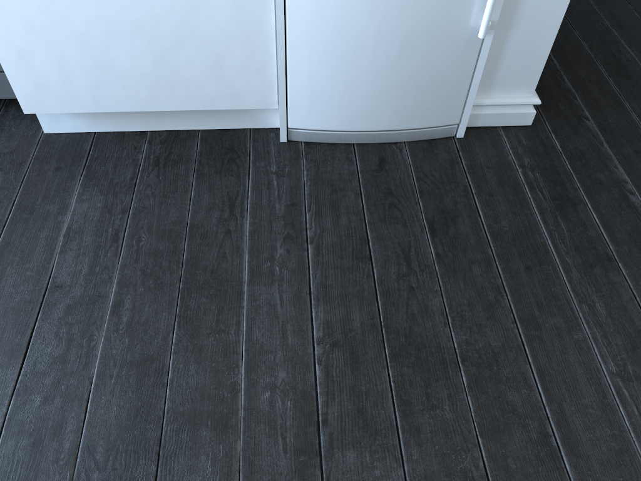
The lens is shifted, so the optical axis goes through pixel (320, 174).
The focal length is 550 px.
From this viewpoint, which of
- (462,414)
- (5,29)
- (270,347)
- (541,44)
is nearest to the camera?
(462,414)

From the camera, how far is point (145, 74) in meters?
1.62

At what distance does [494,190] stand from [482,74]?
378 millimetres

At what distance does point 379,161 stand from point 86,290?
95cm

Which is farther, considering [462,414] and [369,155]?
[369,155]

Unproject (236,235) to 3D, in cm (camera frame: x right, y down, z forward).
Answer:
(-24, 17, 158)

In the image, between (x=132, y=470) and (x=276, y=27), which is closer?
(x=132, y=470)

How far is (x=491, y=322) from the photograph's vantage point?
141cm

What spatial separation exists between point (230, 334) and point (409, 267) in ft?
1.68

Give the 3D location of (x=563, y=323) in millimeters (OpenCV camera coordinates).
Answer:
(625, 382, 1417)

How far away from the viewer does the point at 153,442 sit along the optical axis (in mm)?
1190

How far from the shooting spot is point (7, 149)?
5.87 ft

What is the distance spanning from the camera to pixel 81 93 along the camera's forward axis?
1.65m

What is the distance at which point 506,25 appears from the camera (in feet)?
5.45

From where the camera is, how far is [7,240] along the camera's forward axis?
60.7 inches

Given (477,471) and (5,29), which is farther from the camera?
(5,29)

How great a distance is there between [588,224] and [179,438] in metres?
1.27

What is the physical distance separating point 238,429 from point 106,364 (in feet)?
1.17

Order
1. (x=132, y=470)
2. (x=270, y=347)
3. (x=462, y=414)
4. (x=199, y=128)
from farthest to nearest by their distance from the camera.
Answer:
1. (x=199, y=128)
2. (x=270, y=347)
3. (x=462, y=414)
4. (x=132, y=470)

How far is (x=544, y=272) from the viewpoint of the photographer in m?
1.52

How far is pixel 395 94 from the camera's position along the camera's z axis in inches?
67.0

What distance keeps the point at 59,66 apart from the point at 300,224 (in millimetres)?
825

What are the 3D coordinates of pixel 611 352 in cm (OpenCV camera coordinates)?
(72, 44, 136)
